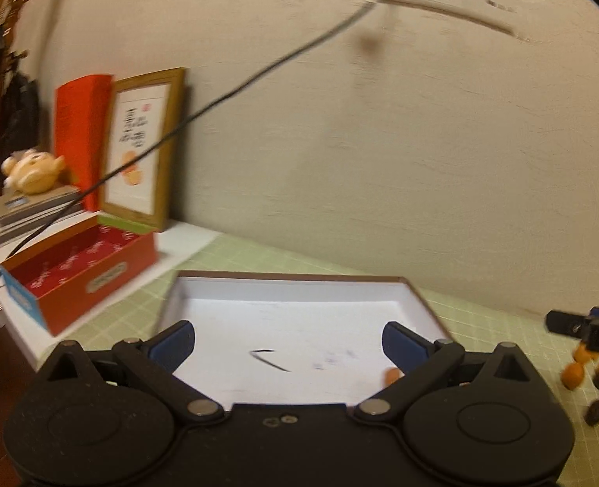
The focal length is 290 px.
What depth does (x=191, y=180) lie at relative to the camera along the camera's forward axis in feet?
1.937

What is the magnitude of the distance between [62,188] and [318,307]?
0.720 meters

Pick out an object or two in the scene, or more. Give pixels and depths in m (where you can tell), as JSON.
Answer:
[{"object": "shallow white box", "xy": [289, 298], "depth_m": 0.392}, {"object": "red bag", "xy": [81, 133], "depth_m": 0.541}, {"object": "plush toy", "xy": [33, 170]}, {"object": "red open box", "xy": [81, 271]}, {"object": "black cable", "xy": [218, 103]}]

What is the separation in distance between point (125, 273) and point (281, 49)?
0.450 meters

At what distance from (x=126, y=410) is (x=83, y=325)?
0.333m

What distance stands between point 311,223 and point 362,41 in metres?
0.339

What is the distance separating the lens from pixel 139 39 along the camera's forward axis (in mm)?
505

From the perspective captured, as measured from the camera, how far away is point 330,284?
1.295 feet

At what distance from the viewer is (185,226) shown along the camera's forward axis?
597 millimetres

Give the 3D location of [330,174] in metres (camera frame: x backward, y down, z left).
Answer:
(-0.488, -0.117, -0.052)

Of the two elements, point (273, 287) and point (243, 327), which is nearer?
point (243, 327)

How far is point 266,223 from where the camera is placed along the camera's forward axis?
22.15 inches

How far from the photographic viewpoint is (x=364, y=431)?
5.2 centimetres

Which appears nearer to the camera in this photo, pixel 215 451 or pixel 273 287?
pixel 215 451

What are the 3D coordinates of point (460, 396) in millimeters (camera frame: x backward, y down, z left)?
(-58, 38, -41)

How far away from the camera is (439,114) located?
1.274ft

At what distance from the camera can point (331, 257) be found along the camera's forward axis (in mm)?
539

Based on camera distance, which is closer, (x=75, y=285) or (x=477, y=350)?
(x=75, y=285)
